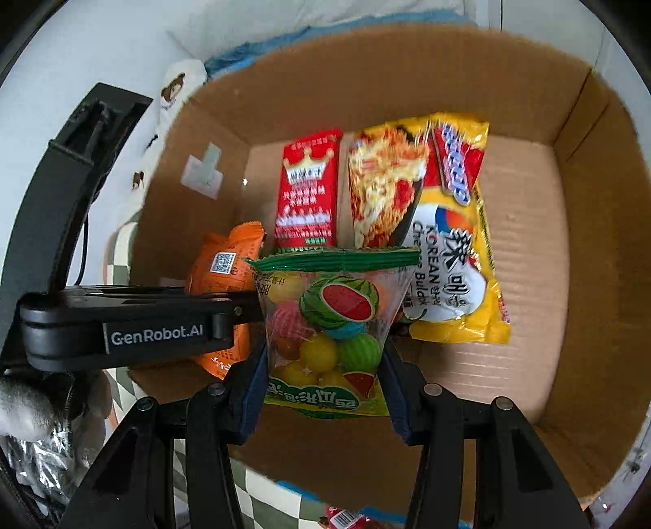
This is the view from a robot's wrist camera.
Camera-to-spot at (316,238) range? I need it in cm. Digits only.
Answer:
19.1
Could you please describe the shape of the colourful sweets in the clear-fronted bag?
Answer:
The sweets are round, like little balls.
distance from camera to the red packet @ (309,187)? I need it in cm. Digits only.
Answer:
19.7
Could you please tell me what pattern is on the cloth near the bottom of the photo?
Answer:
The cloth has a green and white checkered pattern.
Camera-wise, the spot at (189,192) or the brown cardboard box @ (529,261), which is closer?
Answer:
brown cardboard box @ (529,261)
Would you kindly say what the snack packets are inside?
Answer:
The snack packets are inside a brown cardboard box.
